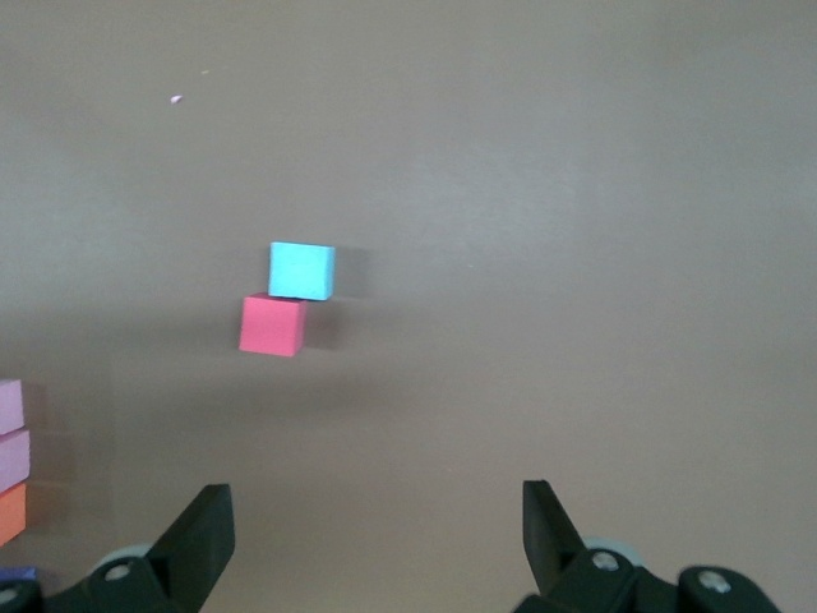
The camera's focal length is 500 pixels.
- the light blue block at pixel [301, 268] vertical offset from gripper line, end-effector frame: Up 0.06 metres
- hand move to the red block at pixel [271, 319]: Left 0.14 metres, then up 0.00 metres, then forward 0.38 metres
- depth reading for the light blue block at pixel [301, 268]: 0.53 metres
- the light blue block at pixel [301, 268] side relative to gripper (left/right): Left
